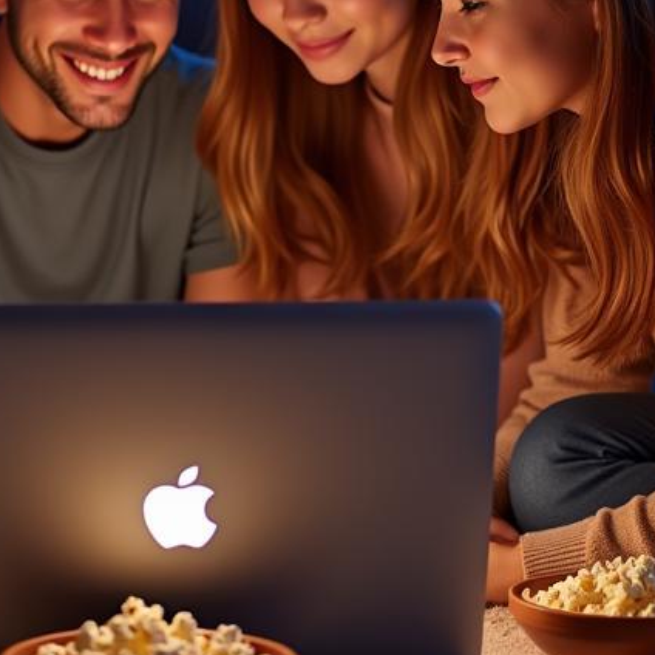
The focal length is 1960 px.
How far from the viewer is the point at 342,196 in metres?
2.52

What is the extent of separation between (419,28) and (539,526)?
62 cm

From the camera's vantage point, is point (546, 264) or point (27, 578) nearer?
point (27, 578)

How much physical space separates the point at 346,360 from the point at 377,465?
0.09 m

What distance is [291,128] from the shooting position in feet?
8.18

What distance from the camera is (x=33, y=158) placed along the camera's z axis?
2.44m

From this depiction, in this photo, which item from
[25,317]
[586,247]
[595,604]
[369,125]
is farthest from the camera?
[369,125]

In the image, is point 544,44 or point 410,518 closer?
point 410,518

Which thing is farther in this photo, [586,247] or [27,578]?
[586,247]

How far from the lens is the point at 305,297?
2518 mm

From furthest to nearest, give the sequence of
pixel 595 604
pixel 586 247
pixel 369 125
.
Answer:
pixel 369 125 > pixel 586 247 > pixel 595 604

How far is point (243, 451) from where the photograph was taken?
152 cm

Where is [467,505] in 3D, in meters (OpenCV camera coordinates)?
(0.11, 0.14, 1.58)

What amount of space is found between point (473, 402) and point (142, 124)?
1.06 metres

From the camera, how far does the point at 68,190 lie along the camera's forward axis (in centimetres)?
246

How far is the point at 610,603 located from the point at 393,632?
8.7 inches

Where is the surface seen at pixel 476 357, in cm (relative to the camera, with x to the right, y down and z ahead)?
(12, 2, 154)

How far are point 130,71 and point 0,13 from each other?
179mm

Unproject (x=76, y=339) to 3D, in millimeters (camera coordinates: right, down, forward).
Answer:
(-190, 9, 1482)

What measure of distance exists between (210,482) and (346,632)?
188 mm

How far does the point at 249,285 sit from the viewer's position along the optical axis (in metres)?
2.48

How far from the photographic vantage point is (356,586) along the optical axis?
159 centimetres

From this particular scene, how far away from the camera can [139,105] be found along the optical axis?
8.24 ft
